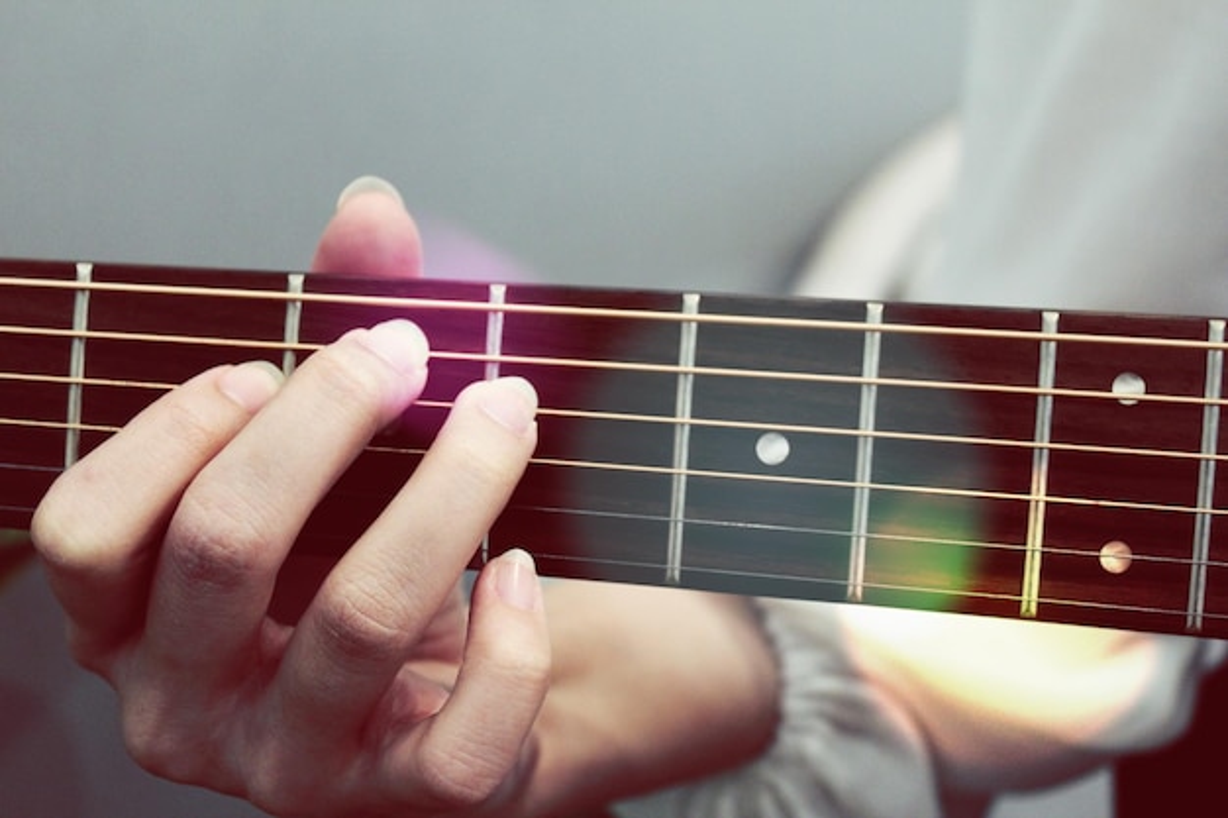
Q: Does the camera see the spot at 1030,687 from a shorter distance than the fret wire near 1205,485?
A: no
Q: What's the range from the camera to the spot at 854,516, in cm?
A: about 25.9 centimeters
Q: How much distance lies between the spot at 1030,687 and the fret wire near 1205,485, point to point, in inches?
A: about 4.6 inches
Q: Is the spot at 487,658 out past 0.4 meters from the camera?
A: no
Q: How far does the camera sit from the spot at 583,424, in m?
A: about 0.261 meters
